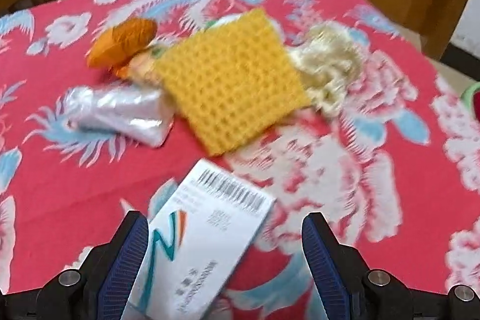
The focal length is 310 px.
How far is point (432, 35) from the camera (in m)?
1.169
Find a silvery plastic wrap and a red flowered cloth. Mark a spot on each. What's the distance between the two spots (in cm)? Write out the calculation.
Silvery plastic wrap: pixel (139, 113), depth ≈ 19.1 cm
Red flowered cloth: pixel (7, 200), depth ≈ 17.1 cm
Difference in the image plane ≈ 11.5 cm
Depth difference = 19.1 − 17.1 = 2.0 cm
Distance = √(difference in the image plane² + depth difference²) = √(11.5² + 2.0²) = 11.7 cm
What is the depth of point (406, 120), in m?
0.229
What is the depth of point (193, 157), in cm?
20.0
